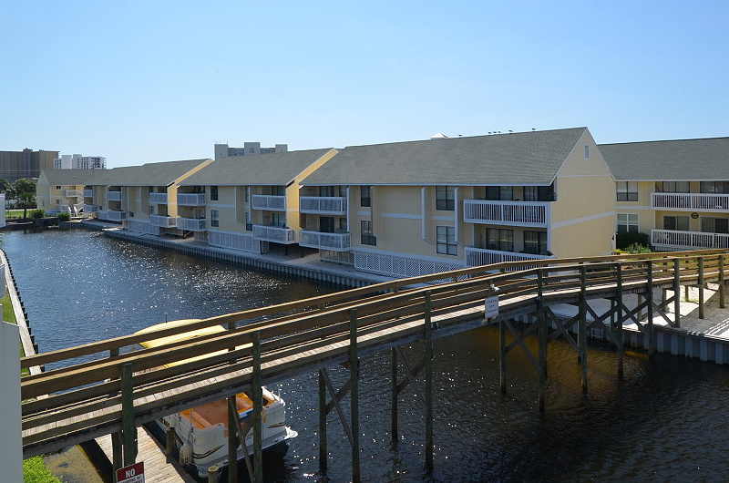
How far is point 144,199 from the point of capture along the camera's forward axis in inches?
3081

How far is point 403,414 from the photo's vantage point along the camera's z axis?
20.0m

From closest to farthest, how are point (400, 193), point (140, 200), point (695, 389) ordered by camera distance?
point (695, 389) → point (400, 193) → point (140, 200)

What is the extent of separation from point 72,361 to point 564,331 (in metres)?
23.2

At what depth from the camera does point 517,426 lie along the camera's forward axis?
62.3ft

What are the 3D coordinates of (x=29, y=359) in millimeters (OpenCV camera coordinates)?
(-6570, 2315, 10992)

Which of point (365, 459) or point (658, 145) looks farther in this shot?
point (658, 145)

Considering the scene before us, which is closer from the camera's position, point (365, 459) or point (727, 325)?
point (365, 459)

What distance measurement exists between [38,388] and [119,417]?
5.48 feet

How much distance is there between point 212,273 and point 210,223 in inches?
597

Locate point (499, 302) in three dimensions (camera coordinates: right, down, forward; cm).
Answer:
(494, 221, 2045)

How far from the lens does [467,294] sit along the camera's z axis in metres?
18.9

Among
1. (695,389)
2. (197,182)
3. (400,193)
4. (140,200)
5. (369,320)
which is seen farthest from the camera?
(140,200)

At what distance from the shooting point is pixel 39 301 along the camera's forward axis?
131 ft

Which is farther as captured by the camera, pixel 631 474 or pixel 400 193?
pixel 400 193

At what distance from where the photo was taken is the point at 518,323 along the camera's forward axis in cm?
2964

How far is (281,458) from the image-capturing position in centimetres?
1708

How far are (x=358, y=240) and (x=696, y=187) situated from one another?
2474 centimetres

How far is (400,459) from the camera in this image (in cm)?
1700

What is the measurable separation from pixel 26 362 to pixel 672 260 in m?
26.5

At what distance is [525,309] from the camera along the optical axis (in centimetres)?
2078

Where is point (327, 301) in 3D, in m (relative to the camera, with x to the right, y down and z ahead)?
(-1.11, 1.80, 16.92)

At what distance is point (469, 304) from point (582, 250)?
17.5 m
